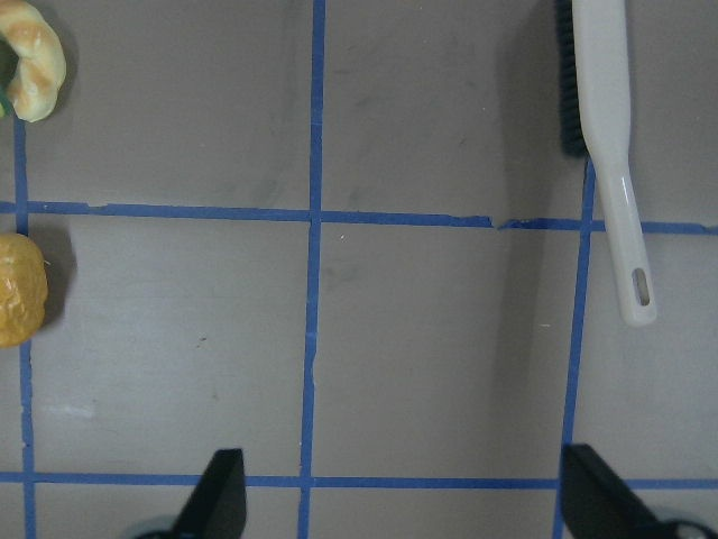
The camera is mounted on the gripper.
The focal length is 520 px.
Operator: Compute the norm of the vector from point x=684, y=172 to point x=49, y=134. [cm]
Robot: Approx. 53.8 cm.
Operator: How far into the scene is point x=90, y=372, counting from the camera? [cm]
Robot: Approx. 44.9 cm.
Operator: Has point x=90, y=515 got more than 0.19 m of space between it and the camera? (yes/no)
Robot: Yes.
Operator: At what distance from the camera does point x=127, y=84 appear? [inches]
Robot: Approx. 16.7 in.
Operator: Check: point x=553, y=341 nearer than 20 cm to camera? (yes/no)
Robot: No.
